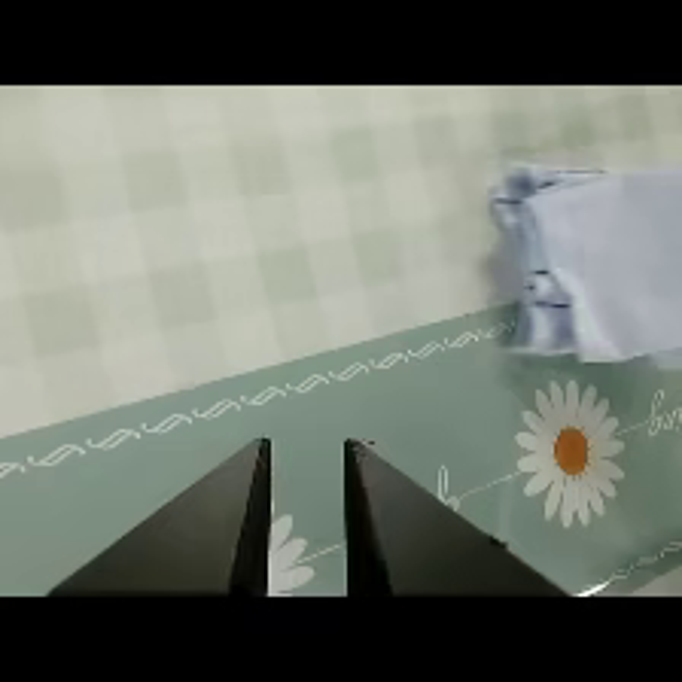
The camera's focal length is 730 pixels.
* **the spot at (604, 564) camera depth:** 24 inches.
* **camera-to-spot at (400, 449) distance:** 21 inches.
* **the spot at (400, 449) / the spot at (604, 564) distance:** 9 inches.
* **the spot at (631, 400) depth (from camera):** 25 inches.
* **camera depth of the spot at (379, 351):** 21 inches.
* **depth to the spot at (345, 424):** 20 inches.
* **measured depth of the spot at (376, 190):** 22 inches.
